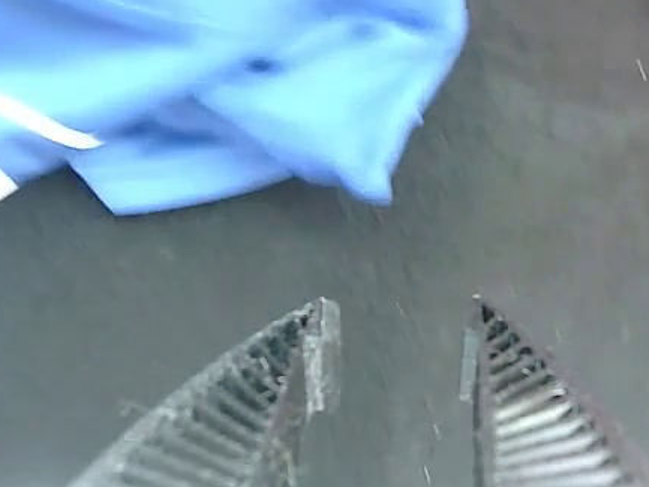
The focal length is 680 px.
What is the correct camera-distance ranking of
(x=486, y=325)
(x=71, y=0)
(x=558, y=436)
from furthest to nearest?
(x=71, y=0)
(x=486, y=325)
(x=558, y=436)

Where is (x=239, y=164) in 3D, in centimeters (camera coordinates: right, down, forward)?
(-2.8, -2.6, 22.2)

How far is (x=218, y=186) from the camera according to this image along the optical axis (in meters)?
0.23

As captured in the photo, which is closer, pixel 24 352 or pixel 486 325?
pixel 486 325

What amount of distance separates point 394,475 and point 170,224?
0.383 ft

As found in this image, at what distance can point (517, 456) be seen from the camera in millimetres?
91

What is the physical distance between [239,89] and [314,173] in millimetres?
35

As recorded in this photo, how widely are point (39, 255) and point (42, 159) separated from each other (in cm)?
3.5

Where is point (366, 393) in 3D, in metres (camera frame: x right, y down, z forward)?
(0.015, 0.052, 0.237)

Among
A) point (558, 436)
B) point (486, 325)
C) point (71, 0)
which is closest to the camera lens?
point (558, 436)

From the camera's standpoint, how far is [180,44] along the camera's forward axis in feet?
0.67

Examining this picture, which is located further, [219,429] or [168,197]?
[168,197]

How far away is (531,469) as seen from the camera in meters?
0.09

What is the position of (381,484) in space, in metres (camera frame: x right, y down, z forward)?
(0.020, 0.084, 0.241)

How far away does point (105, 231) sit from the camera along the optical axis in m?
0.23

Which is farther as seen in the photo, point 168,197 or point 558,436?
point 168,197

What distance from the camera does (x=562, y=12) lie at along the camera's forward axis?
0.718 ft

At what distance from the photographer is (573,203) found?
22.7 centimetres

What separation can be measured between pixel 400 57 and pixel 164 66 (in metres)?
0.07

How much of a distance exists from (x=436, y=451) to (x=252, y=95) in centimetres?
13.6

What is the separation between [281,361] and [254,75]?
4.76 inches

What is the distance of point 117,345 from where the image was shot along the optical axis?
23.9 cm

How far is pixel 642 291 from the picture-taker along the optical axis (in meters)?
0.23
